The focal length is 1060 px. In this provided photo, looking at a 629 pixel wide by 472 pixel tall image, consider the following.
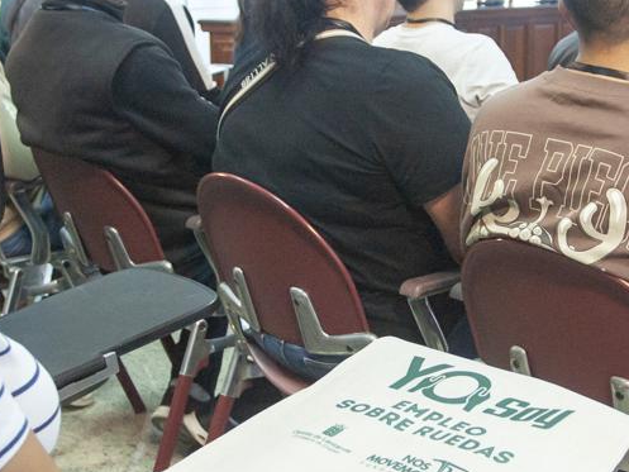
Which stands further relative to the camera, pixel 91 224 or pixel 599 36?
pixel 91 224

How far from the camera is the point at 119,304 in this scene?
51.5 inches

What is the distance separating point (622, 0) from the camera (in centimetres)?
142

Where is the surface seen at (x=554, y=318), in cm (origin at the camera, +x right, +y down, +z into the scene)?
(31, 10, 132)

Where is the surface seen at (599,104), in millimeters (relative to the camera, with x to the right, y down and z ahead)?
(374, -174, 1364)

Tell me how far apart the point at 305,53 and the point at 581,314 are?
70cm

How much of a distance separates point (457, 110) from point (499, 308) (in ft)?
1.38

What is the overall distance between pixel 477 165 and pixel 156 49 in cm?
105

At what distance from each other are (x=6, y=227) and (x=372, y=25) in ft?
4.18

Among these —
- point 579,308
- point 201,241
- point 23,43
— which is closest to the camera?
point 579,308

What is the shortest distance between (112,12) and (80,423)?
39.5 inches

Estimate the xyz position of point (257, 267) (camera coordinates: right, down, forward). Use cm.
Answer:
(-9, 5, 176)

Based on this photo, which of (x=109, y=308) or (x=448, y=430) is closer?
(x=448, y=430)

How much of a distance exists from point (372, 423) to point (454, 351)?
0.85m

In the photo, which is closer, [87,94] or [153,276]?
[153,276]

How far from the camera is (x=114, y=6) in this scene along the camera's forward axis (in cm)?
259

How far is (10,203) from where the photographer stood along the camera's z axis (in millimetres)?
2717

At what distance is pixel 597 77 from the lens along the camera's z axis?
1.39 meters

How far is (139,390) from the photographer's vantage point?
2.91 m

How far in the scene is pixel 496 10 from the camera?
7.07 m

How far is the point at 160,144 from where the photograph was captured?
2.32 meters

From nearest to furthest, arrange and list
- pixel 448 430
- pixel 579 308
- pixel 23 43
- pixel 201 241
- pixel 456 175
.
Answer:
pixel 448 430 < pixel 579 308 < pixel 456 175 < pixel 201 241 < pixel 23 43

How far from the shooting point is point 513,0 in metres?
7.95
